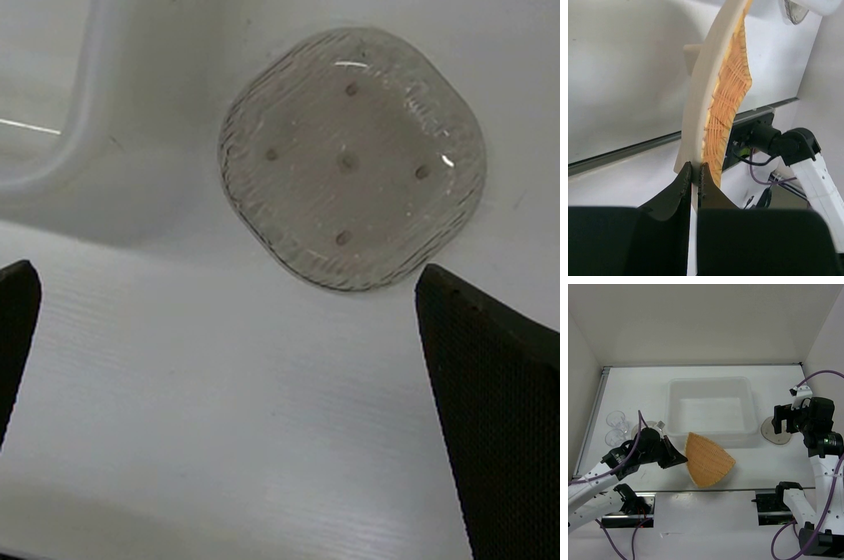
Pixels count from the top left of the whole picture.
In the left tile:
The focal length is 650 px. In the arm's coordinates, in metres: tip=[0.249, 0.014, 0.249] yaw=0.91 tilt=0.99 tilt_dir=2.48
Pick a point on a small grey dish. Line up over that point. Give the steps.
Small grey dish: pixel (352, 156)
Where the gripper would land: (244, 273)
Error right in the image ≈ 0.064 m
Error up in the image ≈ 0.070 m
Image right, in the arm's axes = (cos(yaw), sin(yaw)) = (cos(0.91), sin(0.91)) = (0.614, 0.790)
Image up, in the arm's axes = (-sin(yaw), cos(yaw)) = (-0.790, 0.614)
Move = error right × image right + error up × image up = 0.064 × (0.614, 0.790) + 0.070 × (-0.790, 0.614) = (-0.016, 0.094) m
New position = tip + move = (0.249, 0.014) + (-0.016, 0.094) = (0.233, 0.108) m
Distance to move = √((-0.016)² + 0.094²) = 0.095 m
Lined up before moving (within 0.02 m)? 0.095 ≥ 0.02, so no
